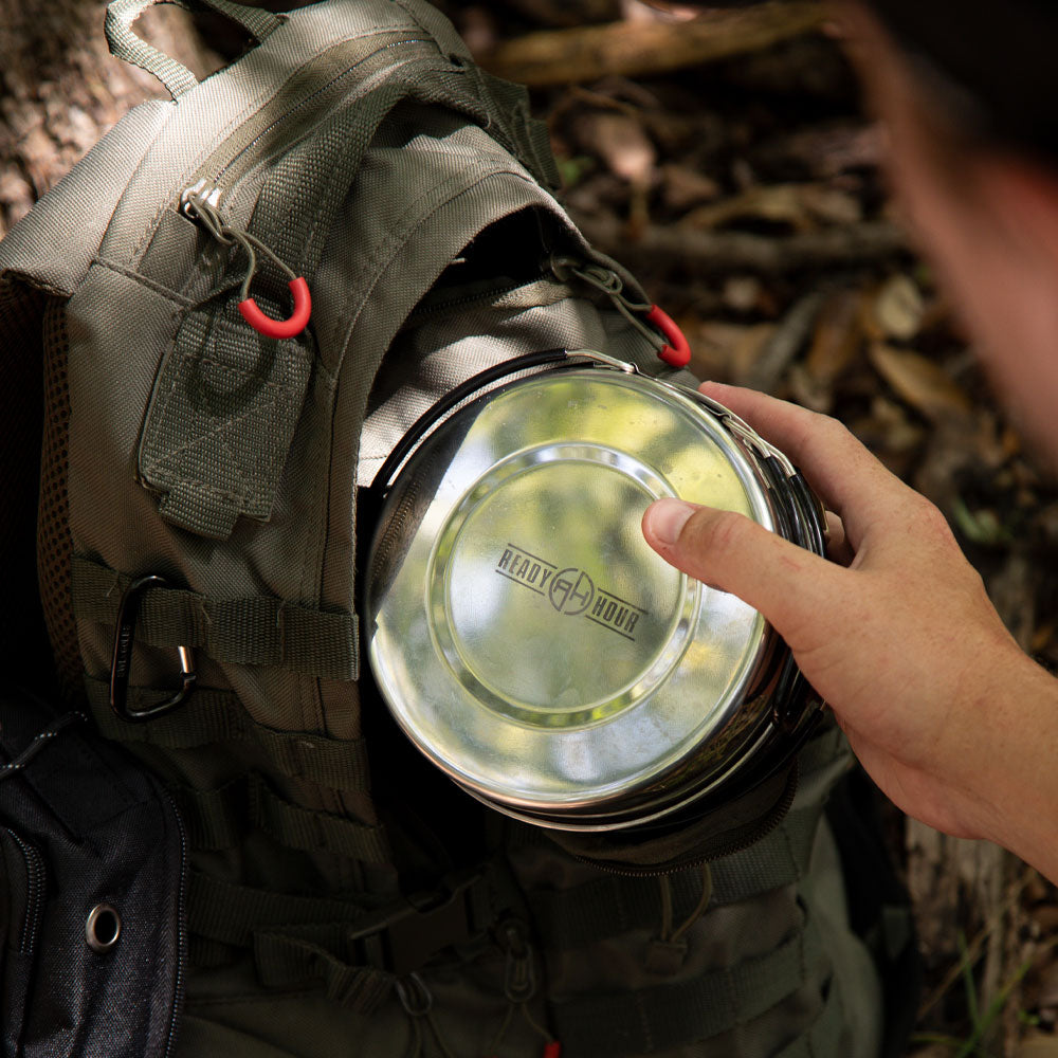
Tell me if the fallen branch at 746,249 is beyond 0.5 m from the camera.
Yes.
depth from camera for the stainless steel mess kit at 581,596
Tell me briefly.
Roughly 0.561 m.
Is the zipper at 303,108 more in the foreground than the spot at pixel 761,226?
Yes.
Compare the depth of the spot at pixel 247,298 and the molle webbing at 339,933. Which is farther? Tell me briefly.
I'd go with the molle webbing at 339,933.
